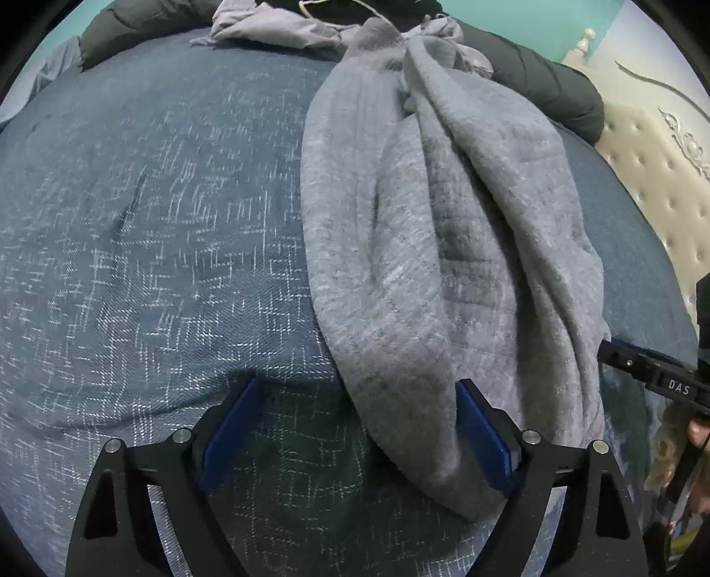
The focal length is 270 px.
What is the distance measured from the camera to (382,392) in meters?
0.102

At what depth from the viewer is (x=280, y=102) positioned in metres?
0.198

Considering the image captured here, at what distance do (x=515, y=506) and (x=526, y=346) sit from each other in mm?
83

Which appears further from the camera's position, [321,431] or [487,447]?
[321,431]

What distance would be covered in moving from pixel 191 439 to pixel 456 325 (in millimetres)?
109

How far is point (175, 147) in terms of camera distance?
0.467ft

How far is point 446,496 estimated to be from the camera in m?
0.093

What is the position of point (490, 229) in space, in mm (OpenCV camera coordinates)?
(64, -34, 115)

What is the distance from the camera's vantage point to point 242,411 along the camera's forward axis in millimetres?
86

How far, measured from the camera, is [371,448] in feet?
0.357

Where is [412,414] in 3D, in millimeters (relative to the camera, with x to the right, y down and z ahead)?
(22, 43, 98)

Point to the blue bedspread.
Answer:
[155, 222]

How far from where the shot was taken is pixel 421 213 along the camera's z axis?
4.88 inches

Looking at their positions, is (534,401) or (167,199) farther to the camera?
(167,199)

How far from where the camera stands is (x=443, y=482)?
0.304 feet

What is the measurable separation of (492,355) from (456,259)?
0.046 metres

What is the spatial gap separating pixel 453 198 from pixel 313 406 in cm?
11.6
